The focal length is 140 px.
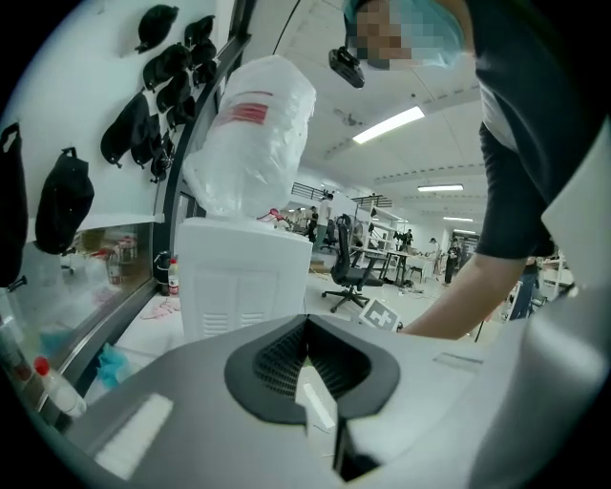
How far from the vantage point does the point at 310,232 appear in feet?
15.55

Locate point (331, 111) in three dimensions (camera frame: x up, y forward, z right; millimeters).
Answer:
(2170, 1838, 441)

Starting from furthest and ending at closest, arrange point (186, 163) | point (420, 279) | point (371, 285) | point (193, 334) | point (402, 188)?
point (402, 188)
point (420, 279)
point (371, 285)
point (193, 334)
point (186, 163)

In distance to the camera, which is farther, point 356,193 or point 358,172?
point 356,193

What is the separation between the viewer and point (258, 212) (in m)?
0.31

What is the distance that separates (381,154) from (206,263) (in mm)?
3708

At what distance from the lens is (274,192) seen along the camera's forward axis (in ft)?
0.99

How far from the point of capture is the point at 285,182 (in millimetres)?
327

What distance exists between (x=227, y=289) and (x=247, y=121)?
1.148 feet

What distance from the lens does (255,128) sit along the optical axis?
0.800ft

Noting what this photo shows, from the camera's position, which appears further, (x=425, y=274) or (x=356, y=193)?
(x=356, y=193)

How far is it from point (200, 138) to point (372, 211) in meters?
3.74

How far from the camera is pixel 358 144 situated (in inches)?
99.86

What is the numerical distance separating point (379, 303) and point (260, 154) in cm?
36.2

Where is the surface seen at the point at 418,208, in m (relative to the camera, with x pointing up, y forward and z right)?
(1.228, 4.186, 3.971)

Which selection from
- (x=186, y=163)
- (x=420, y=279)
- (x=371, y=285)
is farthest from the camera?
(x=420, y=279)

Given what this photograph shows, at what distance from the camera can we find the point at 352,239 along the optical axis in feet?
12.97

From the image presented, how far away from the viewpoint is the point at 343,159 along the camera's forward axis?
3336mm

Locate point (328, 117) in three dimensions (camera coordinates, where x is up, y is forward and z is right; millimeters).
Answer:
(2197, 2019, 420)

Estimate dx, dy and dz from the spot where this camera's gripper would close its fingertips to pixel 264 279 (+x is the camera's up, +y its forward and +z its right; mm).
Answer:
(-20, 177, -90)

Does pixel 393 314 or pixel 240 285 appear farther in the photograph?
pixel 240 285

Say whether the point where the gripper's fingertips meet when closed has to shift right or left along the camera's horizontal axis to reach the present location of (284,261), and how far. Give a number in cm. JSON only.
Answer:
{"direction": "left", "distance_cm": 5.2}

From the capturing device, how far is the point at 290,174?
0.34 m

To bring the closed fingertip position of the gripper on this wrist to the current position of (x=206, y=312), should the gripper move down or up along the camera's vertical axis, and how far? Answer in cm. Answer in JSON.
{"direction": "down", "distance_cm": 8.6}

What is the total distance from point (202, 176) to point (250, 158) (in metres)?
0.10

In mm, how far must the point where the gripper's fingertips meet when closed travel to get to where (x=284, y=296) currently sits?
223

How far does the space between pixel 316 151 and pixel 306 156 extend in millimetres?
420
